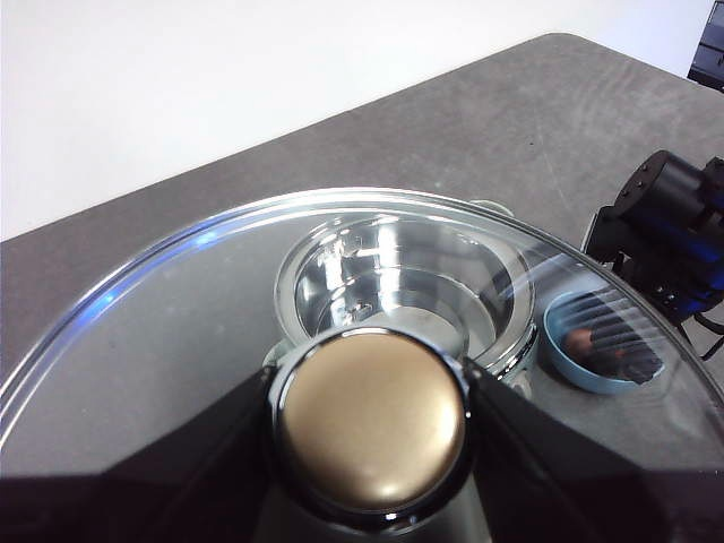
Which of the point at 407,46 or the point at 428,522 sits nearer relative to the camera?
the point at 428,522

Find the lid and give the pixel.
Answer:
(171, 341)

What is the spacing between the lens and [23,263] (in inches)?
28.88

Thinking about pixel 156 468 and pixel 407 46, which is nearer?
pixel 156 468

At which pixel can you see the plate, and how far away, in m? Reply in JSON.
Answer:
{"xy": [571, 367], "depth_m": 0.489}

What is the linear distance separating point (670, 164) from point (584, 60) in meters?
0.737

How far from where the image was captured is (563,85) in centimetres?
97.3

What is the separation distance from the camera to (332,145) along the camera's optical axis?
35.15 inches

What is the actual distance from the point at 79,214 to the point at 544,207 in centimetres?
70.6

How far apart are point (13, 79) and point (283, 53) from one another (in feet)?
1.264

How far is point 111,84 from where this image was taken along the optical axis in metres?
0.730

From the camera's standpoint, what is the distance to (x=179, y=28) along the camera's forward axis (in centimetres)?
73.9

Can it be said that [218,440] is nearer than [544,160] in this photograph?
Yes

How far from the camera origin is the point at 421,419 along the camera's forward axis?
0.101 metres

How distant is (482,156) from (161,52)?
0.507m

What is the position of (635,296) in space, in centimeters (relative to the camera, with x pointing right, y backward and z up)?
(9.5, -18.6, -0.9)

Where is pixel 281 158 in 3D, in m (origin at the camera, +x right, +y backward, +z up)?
(-0.152, -0.875, 0.193)

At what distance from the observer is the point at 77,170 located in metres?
0.772

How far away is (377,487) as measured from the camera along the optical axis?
0.093 meters
